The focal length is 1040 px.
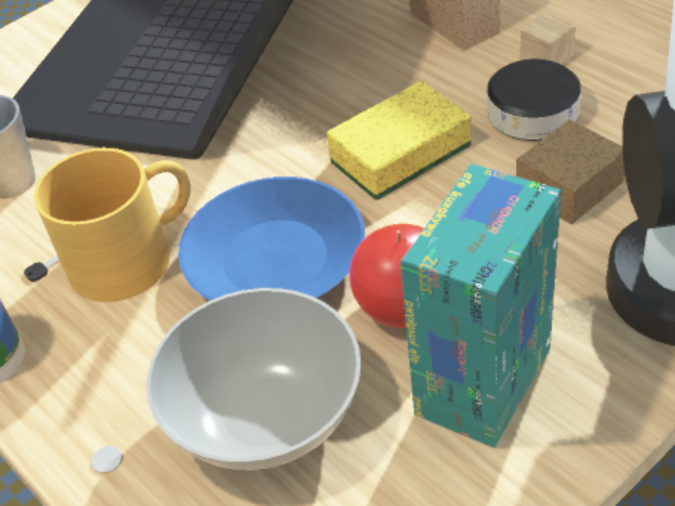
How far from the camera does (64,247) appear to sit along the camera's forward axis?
2.727 feet

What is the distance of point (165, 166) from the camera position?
2.837ft

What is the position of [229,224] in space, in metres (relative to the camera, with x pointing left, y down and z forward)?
(0.095, -0.025, 0.906)

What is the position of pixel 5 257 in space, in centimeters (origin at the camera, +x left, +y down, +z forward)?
(29.6, 0.4, 92.2)

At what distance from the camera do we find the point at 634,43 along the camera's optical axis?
1040 millimetres

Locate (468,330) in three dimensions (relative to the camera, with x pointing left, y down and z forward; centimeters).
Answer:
(-8.2, 4.9, 65.3)

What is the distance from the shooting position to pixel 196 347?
784mm

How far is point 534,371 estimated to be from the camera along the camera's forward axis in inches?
30.15

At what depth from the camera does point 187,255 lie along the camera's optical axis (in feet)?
2.849

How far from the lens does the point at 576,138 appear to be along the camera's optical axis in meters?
0.891

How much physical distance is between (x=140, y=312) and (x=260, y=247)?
116 millimetres

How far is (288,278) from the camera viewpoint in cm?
86.2

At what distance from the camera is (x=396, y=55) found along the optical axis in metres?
1.068
